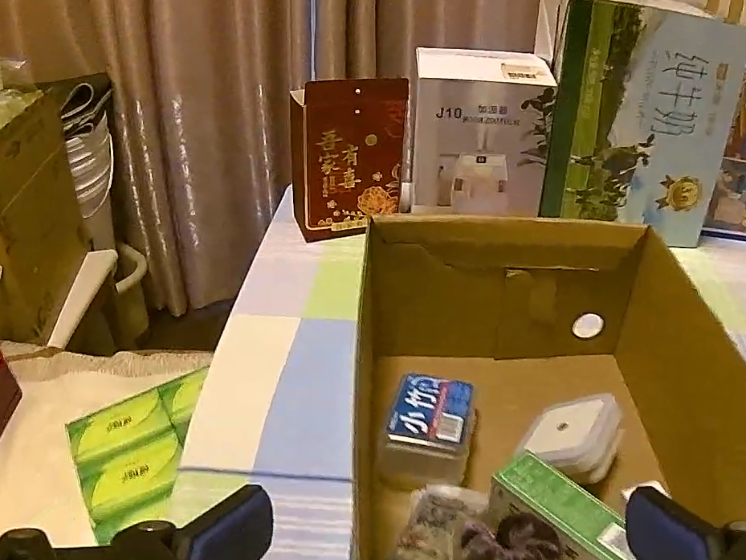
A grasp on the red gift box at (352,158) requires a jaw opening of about 4.6 inches.
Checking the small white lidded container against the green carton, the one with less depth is the green carton.
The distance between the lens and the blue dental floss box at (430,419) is 14.9 inches.
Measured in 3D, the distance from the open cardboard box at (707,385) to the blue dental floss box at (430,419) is 6.9 inches.
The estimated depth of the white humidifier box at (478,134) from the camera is 22.1 inches.
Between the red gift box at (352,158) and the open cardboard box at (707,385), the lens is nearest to the open cardboard box.
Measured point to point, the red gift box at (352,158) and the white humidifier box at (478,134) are 5.0 inches apart.
